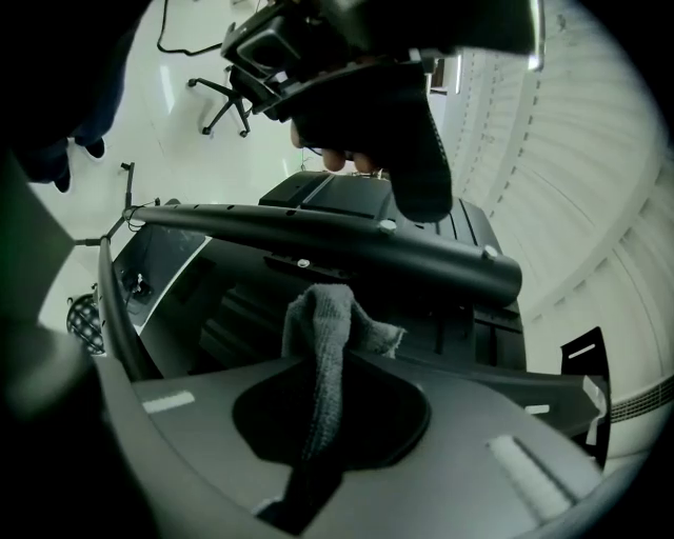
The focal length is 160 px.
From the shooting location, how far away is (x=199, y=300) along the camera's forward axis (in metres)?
0.215

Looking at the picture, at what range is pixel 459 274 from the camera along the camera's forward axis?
120mm

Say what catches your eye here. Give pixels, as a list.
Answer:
- grey knitted cloth (319,335)

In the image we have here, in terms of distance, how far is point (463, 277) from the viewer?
11.9 centimetres
